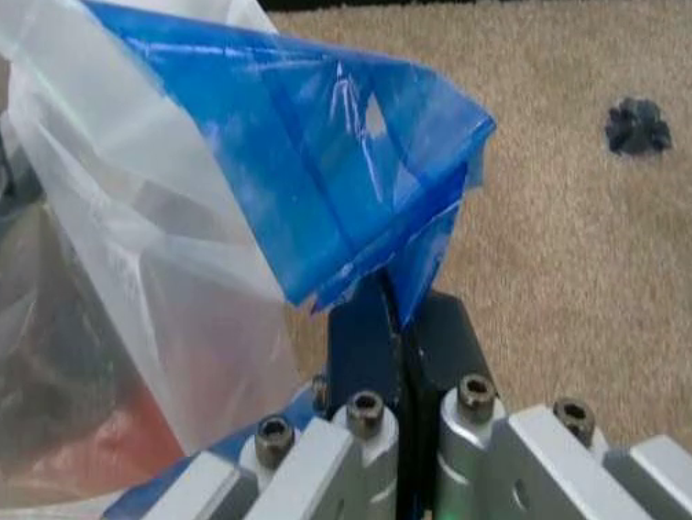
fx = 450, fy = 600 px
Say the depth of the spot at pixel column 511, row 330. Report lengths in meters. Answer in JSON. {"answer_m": 0.361}
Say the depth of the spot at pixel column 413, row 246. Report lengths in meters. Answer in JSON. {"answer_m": 0.116}
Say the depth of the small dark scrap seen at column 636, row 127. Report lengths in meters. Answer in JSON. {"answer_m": 0.429}
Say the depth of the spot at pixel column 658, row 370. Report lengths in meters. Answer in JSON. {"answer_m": 0.343}
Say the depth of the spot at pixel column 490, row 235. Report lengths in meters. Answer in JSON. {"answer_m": 0.397}
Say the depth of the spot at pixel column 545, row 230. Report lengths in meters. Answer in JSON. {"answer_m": 0.395}
